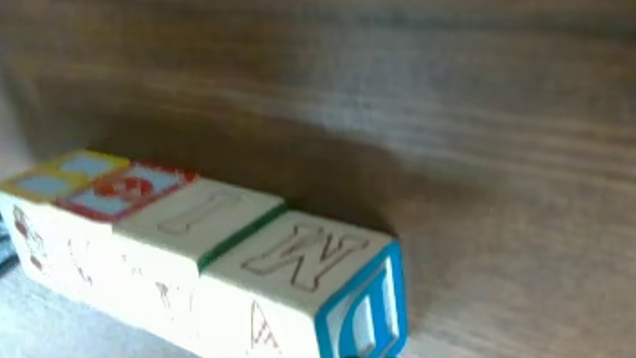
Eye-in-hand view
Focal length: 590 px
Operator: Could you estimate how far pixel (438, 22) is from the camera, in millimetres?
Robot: Around 99 mm.
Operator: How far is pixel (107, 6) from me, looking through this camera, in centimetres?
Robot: I'd estimate 16 cm.
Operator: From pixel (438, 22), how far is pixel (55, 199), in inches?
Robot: roughly 4 in
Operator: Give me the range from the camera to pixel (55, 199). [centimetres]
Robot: Depth: 16 cm.
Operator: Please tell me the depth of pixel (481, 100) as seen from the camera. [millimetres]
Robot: It's roughly 100 mm from the lens.
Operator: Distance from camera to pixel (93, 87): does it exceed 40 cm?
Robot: no
